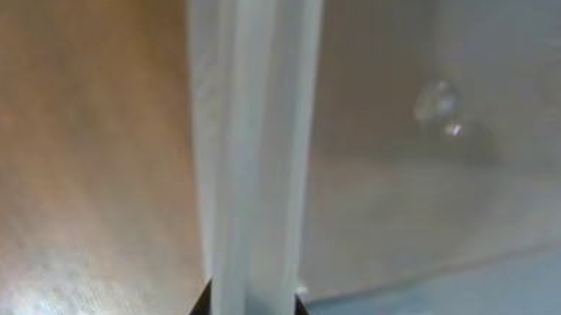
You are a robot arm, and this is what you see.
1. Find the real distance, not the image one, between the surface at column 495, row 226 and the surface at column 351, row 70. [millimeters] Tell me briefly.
The distance is about 112 mm.
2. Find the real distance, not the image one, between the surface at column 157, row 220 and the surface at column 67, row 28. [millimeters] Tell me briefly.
The distance is about 93 mm.
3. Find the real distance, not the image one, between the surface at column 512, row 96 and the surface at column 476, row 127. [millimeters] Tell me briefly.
The distance is about 22 mm.
